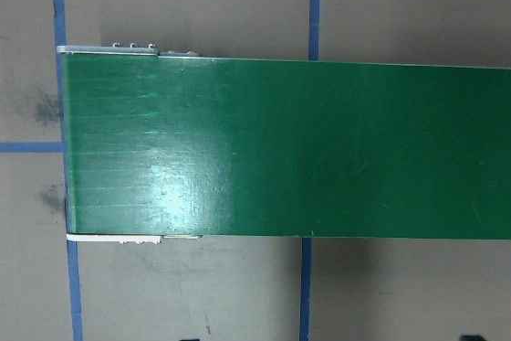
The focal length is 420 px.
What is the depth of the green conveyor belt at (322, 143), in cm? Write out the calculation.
Actual span ≈ 14.9 cm
Opposite edges: (321, 235), (323, 62)
Span in the image = √((323 − 321)² + (235 − 62)²) = 173 px
Distance from the camera = focal length × actual span ÷ span in the image = 420 × 14.9 ÷ 173 = 36.2 cm
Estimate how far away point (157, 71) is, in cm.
34.8
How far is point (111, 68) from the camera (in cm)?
34.5
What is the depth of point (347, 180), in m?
0.37
